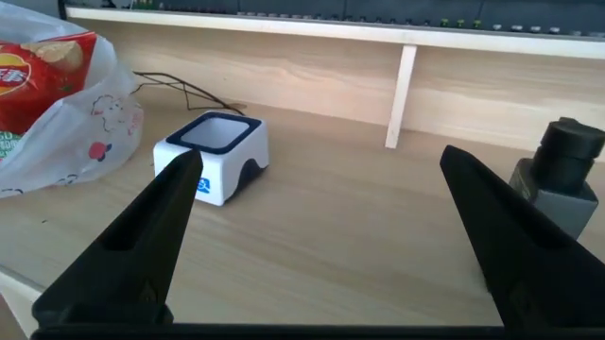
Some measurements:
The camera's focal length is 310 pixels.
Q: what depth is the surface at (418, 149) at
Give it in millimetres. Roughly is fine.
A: 499
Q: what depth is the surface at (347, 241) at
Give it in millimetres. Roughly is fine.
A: 313
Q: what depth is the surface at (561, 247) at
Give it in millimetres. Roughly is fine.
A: 75
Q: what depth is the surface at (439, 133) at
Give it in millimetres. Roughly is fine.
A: 553
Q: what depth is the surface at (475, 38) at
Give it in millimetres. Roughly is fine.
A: 394
